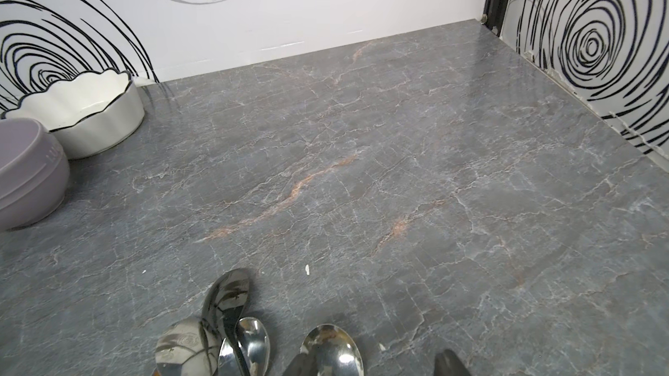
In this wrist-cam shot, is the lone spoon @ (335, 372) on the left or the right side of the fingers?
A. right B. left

B. left

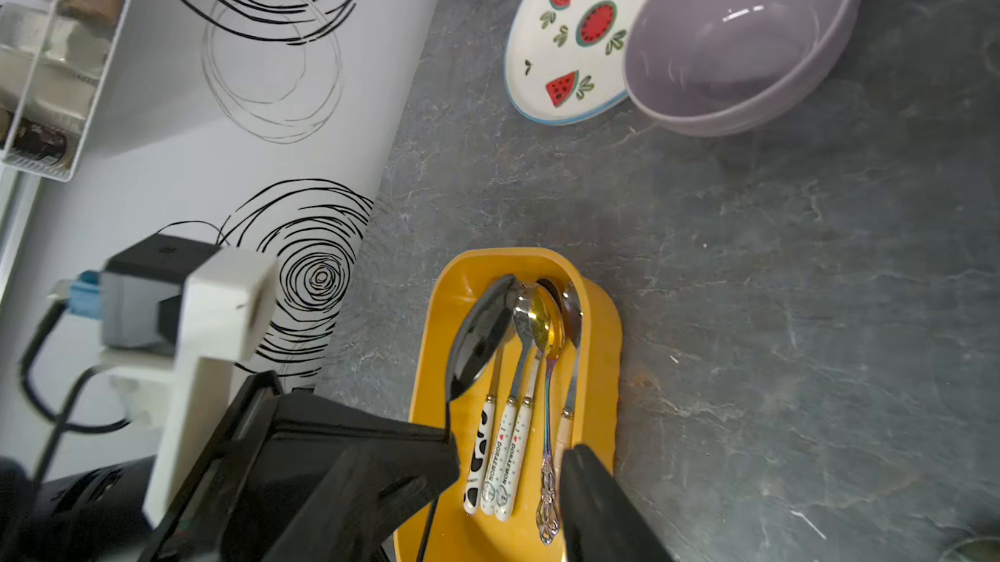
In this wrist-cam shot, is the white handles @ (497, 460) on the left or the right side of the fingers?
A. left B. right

B. right

